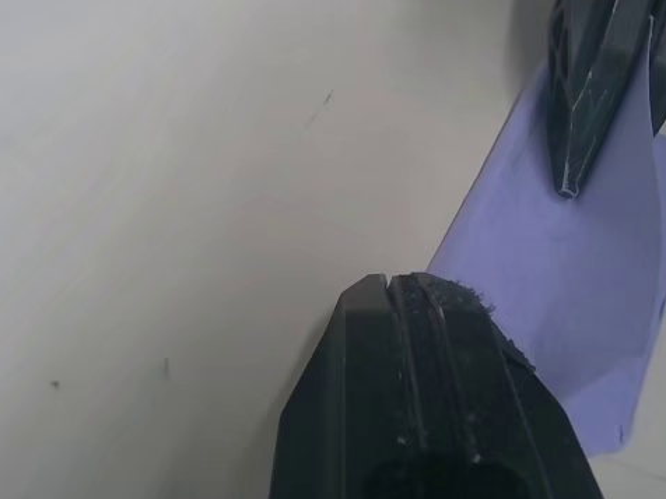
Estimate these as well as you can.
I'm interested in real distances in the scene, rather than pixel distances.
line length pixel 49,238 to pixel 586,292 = 10cm
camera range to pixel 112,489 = 8cm
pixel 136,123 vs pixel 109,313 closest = pixel 109,313
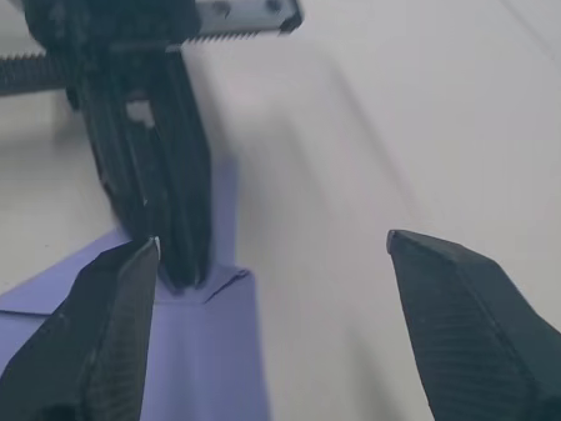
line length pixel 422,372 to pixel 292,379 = 7cm
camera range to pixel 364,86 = 24cm
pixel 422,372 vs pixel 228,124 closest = pixel 422,372
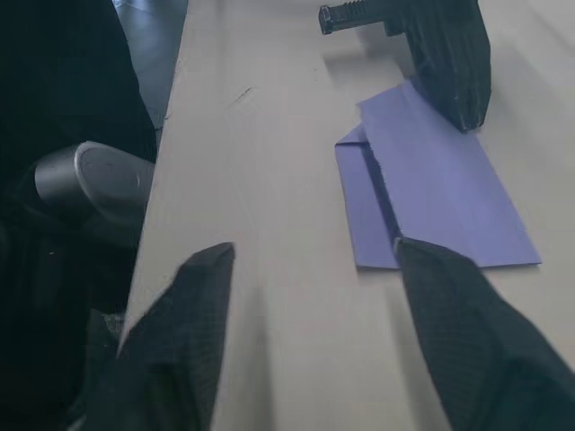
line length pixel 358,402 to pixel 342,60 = 18cm
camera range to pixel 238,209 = 16cm
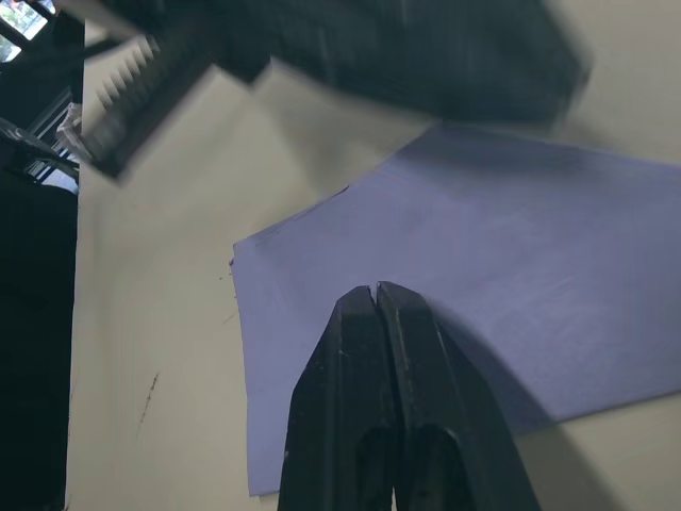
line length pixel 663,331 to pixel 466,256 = 4cm
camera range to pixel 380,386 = 6cm
